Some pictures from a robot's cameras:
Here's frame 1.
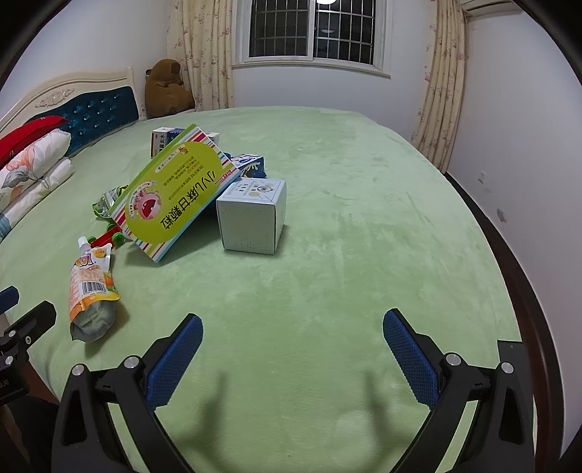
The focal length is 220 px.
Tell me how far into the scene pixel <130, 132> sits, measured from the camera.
Pixel <130, 132> sits about 1.070 m away.
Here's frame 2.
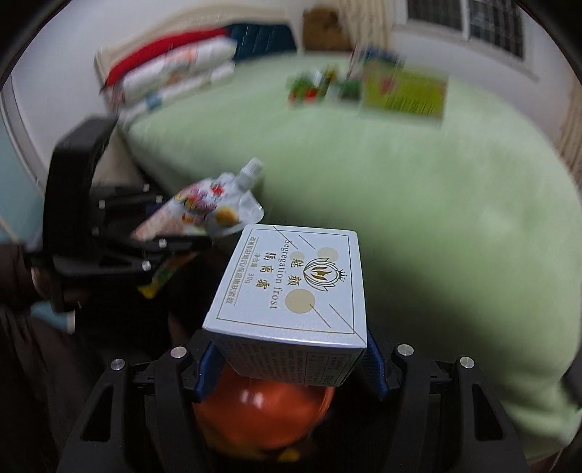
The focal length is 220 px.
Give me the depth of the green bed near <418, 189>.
Around 0.170 m.
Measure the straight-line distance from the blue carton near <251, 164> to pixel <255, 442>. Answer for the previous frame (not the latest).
That's roughly 0.362 m.
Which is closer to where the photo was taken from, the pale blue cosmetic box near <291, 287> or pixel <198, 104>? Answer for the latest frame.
Going with the pale blue cosmetic box near <291, 287>.
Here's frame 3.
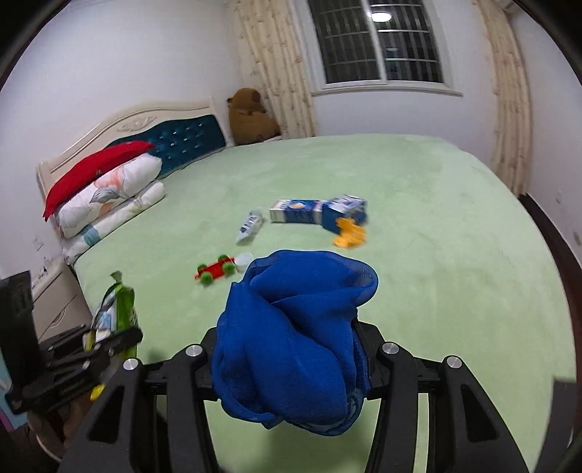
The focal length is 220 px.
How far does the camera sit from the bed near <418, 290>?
About 0.248 m from the camera.
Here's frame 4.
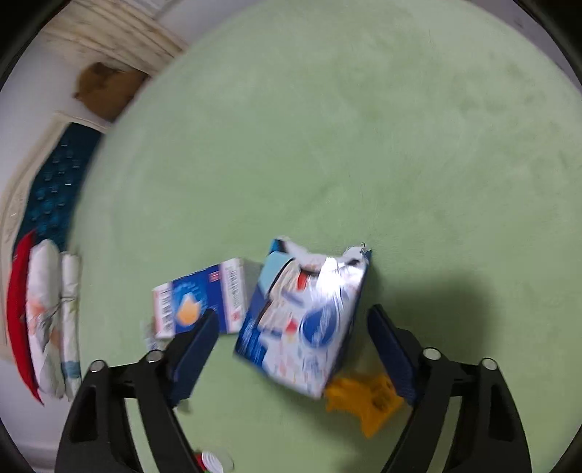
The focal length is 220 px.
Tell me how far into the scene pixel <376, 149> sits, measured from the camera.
Looks like 0.141 m.
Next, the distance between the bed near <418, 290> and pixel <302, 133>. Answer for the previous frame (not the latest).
Close to 2.318 m.
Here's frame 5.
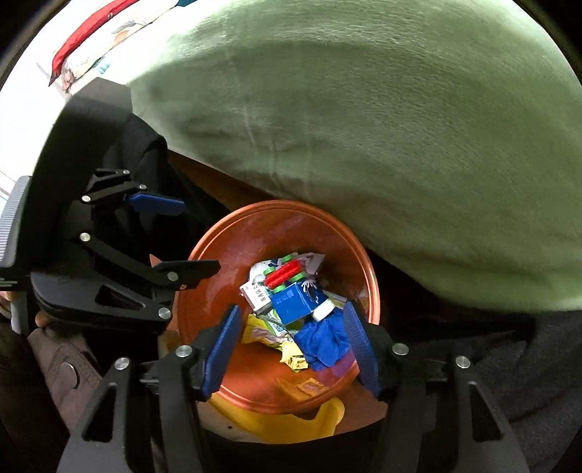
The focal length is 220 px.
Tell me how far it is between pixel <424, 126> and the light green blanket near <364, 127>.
The distance is about 0.031 m.
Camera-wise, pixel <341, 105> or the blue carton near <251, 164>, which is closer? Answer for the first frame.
Closer: the blue carton near <251, 164>
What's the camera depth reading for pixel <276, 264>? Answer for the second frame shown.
Its depth is about 0.095 m.
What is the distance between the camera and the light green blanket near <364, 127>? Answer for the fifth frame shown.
The light green blanket near <364, 127> sits about 0.092 m away.
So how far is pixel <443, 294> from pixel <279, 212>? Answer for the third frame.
Approximately 0.342 m.
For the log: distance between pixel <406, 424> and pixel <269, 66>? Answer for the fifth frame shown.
Around 0.154 m.
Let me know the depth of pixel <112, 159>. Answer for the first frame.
0.639 m, roughly.
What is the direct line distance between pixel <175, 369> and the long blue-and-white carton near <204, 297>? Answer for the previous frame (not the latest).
Approximately 0.079 m.
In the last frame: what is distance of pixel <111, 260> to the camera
Roughly 0.076 m.
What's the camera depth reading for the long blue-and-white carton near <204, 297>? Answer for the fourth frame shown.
About 0.144 m from the camera.
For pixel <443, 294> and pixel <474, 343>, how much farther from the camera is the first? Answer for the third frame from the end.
0.066 m, approximately.
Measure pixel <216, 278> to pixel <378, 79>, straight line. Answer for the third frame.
The distance is about 2.494 m.
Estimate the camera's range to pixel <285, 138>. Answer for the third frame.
Depth: 2.281 m.
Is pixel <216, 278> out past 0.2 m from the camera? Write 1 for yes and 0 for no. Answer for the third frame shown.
1
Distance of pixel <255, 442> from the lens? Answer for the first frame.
0.111 m or so.
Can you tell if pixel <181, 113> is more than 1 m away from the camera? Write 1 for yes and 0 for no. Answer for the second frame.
0
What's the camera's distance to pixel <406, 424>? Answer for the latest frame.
Close to 0.040 m.
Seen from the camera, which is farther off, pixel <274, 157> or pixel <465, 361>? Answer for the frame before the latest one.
That would be pixel <274, 157>.
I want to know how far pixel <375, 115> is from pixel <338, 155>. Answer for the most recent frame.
Somewhere around 0.042 m.
